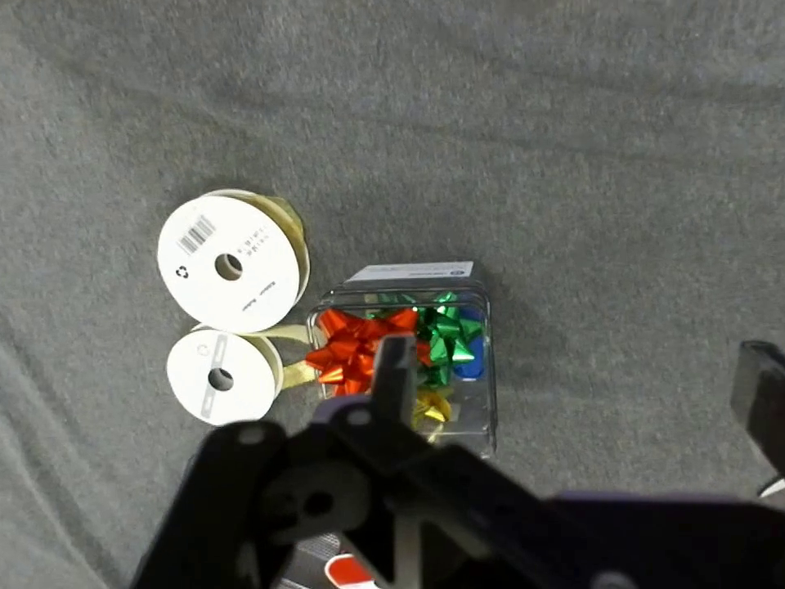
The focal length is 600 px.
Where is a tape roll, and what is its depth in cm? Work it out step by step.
Location: (231, 244)
Opposite edges: (158, 261), (309, 261)
Size in pixels = 309 - 158 = 151 px
Real size ≈ 10.4 cm
Distance = focal length · real size / size in pixels = 600 · 10.4 / 151 = 41.3 cm
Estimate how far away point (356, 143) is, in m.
0.40
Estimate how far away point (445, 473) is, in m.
0.09
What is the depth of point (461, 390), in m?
0.37
